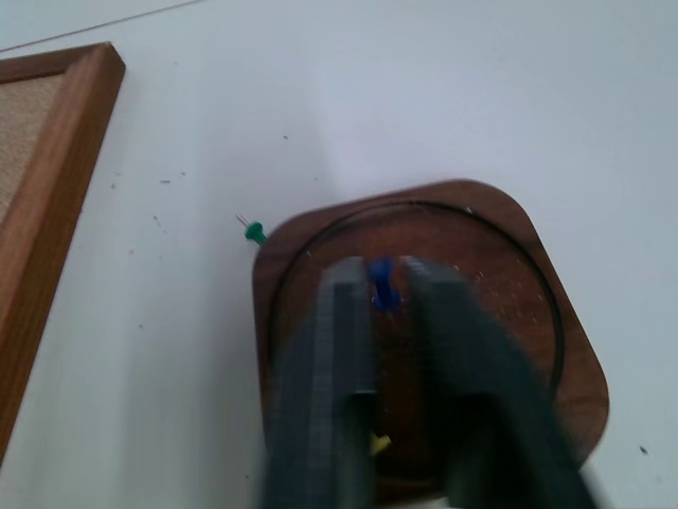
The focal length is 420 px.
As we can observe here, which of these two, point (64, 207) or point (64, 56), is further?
point (64, 56)

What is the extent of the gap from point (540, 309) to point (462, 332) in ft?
0.211

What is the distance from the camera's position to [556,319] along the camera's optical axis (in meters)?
0.116

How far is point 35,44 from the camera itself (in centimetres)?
24.9

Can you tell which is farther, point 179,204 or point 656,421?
point 179,204

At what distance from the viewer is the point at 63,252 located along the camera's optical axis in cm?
16.2

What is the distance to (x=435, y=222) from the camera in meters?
0.139

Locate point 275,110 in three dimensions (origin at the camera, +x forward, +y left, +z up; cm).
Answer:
(19.4, 2.6, 6.6)

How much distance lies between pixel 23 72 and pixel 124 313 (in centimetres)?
15.7

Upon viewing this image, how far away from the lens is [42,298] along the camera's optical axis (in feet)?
0.494

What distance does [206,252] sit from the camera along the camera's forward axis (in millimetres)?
157

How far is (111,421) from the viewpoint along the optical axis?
128 millimetres

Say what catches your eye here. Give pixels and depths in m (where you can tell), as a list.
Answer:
- blue pushpin [381, 284]
- yellow pin [379, 443]
- green pin [252, 230]: 0.157 m
- tray [529, 276]: 0.125 m
- worktop [318, 97]: 0.195 m

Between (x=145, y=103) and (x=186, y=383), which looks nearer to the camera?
(x=186, y=383)

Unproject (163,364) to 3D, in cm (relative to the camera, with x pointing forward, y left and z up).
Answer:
(13.7, 5.5, -3.7)

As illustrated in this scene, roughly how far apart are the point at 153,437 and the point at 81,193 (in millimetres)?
109

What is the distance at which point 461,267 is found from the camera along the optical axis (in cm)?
12.9

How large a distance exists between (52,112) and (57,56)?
3.8 cm
